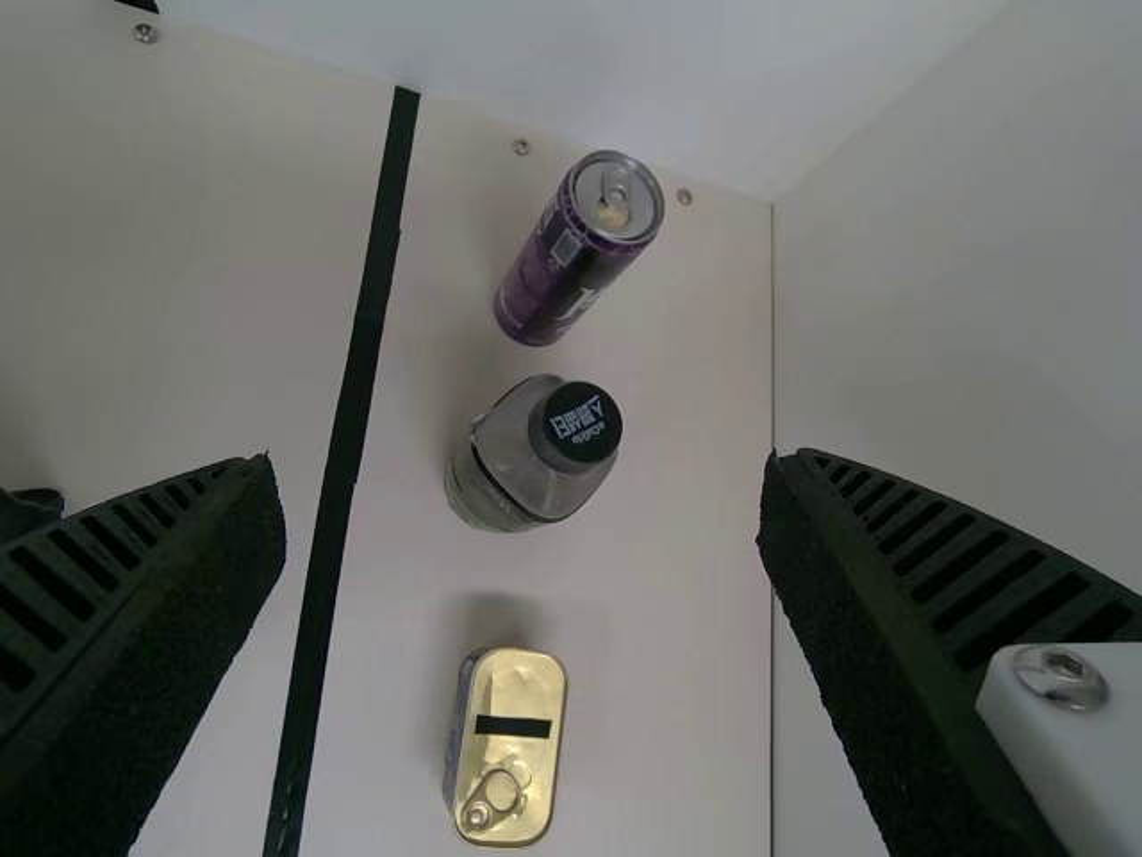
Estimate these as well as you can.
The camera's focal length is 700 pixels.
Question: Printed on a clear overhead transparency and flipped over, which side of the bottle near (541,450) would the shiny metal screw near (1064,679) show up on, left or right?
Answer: left

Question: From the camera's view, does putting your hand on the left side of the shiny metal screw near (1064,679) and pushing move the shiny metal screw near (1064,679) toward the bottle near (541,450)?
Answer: no

